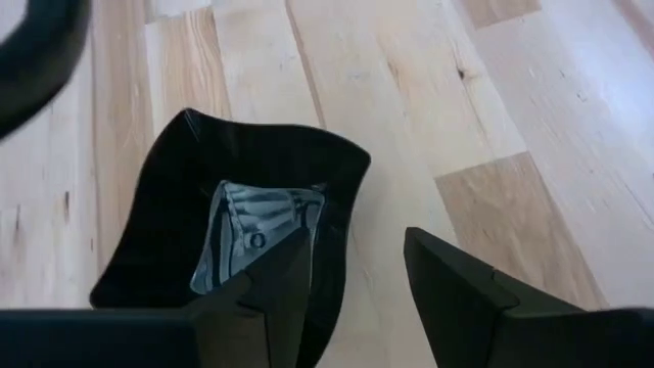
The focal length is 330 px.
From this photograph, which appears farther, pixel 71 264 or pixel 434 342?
pixel 71 264

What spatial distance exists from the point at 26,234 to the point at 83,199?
3.2 cm

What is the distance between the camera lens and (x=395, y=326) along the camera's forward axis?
0.135 metres

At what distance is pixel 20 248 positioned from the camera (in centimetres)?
16.3

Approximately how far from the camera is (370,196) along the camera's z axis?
15.4cm

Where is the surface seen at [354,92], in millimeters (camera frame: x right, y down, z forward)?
(13, -49, 172)

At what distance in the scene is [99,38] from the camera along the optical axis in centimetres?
20.3

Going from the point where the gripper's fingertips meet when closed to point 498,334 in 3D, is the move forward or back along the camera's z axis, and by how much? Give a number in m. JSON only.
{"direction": "back", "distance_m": 0.052}

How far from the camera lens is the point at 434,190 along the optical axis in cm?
15.2

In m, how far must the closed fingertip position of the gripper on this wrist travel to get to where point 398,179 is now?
0.056

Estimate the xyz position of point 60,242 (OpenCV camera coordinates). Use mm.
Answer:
(-133, 27, 162)

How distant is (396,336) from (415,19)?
0.163 m

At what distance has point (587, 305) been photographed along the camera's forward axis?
0.131 meters

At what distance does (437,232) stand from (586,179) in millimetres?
71

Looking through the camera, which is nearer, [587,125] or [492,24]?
[587,125]

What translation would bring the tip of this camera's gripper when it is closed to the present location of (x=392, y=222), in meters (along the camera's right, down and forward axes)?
(0.019, -0.003, 0.039)

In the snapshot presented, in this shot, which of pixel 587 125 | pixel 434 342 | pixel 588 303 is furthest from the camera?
pixel 587 125

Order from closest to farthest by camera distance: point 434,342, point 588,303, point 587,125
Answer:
point 434,342 < point 588,303 < point 587,125

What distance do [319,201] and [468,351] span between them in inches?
3.17

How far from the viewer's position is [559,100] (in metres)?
0.159

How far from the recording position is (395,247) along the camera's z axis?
0.477 feet

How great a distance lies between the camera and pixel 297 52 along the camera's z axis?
0.184 meters

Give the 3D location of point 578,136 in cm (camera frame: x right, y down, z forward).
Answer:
(11.7, -2.4, 15.3)

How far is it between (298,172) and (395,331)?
76 mm

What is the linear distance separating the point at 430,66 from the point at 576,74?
7.1 centimetres

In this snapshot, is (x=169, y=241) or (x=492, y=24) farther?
(x=492, y=24)

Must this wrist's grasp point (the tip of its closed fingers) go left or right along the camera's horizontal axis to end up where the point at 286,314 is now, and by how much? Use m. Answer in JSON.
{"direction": "left", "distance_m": 0.020}
